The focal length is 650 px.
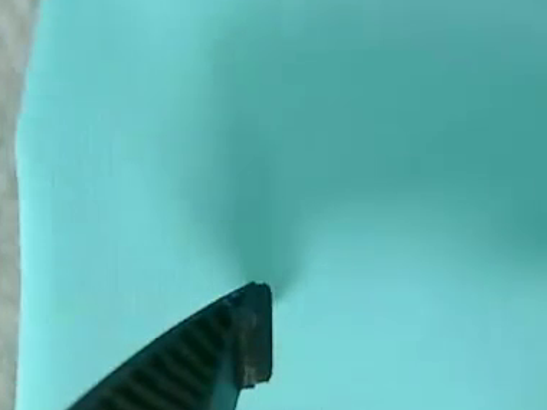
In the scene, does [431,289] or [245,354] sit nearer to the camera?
[245,354]

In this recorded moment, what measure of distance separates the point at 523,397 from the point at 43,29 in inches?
5.34

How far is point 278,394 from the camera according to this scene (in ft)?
0.50

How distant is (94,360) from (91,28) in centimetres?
8.1

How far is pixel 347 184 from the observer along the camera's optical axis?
5.55 inches

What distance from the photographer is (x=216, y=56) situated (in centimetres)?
13.9

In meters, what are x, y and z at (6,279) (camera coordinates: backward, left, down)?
(-0.167, 0.066, 0.019)

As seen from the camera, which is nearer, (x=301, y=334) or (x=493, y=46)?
(x=493, y=46)

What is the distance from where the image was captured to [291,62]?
136 mm

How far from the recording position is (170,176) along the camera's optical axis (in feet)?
0.49

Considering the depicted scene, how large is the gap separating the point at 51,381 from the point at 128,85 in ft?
0.26

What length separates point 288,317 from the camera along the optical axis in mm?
153

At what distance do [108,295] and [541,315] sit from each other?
0.10 m

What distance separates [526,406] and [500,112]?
0.07 meters

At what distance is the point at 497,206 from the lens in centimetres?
13.5

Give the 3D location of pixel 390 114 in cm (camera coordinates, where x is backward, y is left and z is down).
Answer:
(-13.5, -2.5, -1.9)

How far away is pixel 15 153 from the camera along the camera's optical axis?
0.512 ft

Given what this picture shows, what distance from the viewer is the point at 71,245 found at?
0.525 feet

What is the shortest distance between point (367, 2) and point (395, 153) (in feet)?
0.10

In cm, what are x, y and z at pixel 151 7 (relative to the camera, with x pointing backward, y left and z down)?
(-13.9, 2.6, -4.2)

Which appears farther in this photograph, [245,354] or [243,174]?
[243,174]
